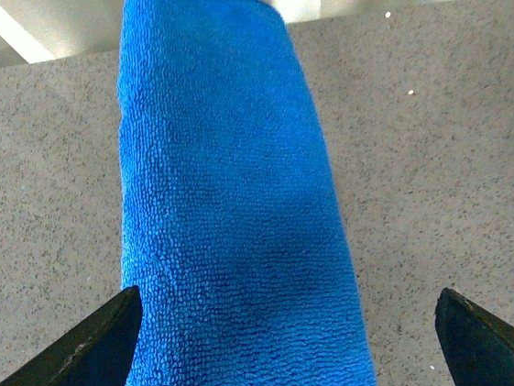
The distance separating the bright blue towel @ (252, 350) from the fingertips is 0.046m.
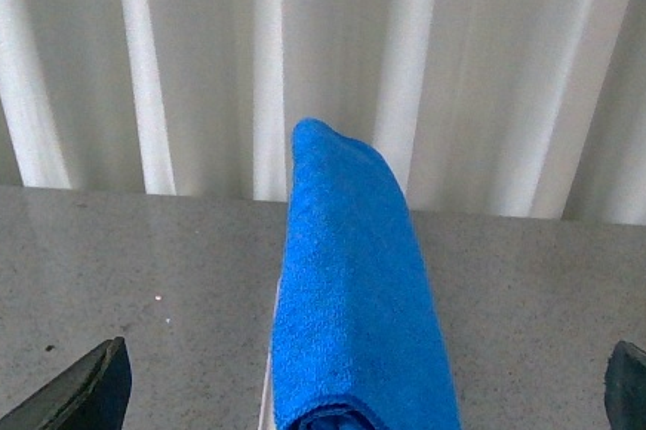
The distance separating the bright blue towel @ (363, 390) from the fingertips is 0.199m.
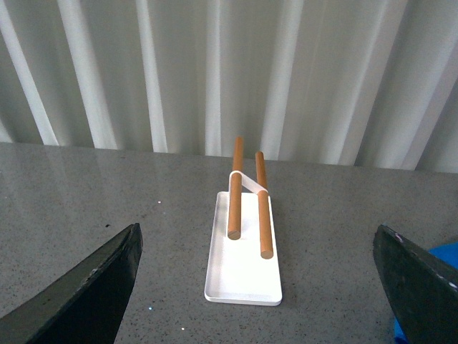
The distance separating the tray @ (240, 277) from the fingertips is 0.342m.
